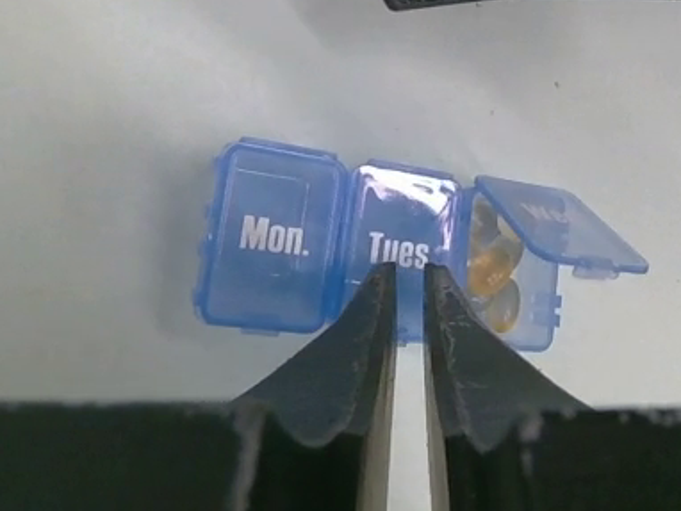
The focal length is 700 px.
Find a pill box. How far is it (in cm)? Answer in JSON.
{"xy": [300, 227], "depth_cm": 14.9}
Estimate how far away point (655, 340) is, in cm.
20.4
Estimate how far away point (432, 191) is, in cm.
16.2
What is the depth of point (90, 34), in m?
0.160
